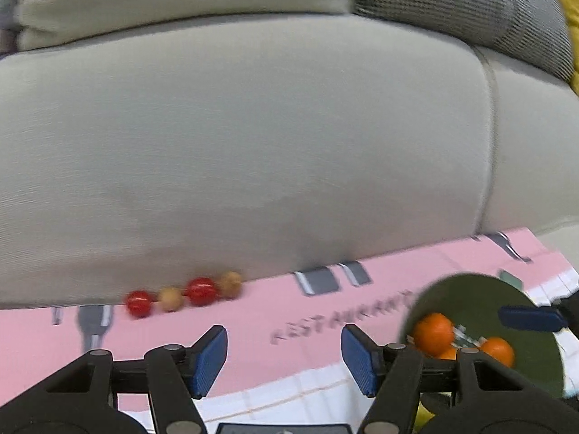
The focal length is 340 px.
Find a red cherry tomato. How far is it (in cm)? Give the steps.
Pixel: (200, 292)
Edge pixels: (187, 297), (216, 286)
Size in pixels = √((216 - 187)² + (297 - 286)²) = 31 px
Physical size ≈ 3.4 cm
Depth = focal length · physical size / size in pixels = 340 · 3.4 / 31 = 37.3 cm
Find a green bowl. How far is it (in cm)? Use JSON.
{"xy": [471, 300], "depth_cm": 30.5}
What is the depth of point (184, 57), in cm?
27.0
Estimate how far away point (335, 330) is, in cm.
32.8
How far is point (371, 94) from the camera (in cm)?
32.4
